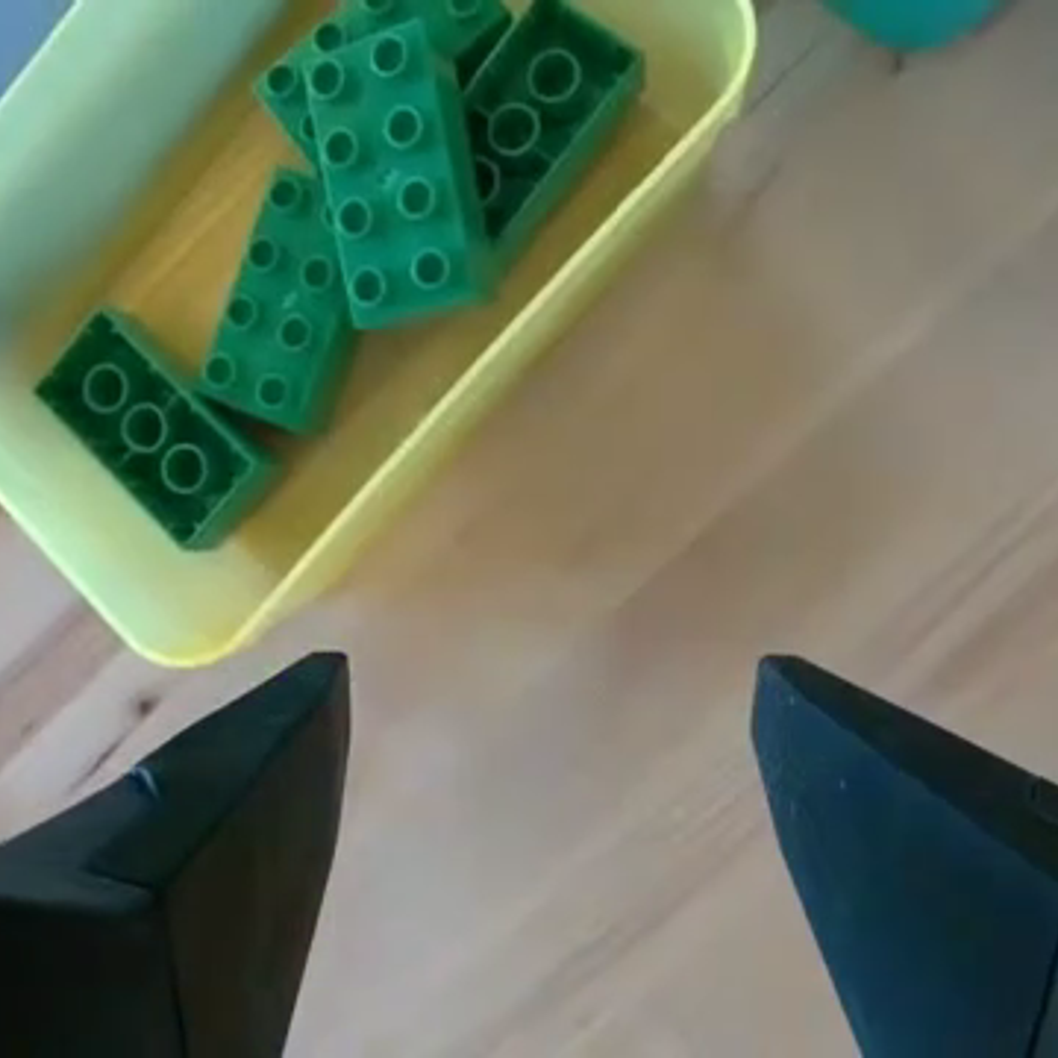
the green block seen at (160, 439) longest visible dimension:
3 inches
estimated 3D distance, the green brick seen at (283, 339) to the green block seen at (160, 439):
2 inches
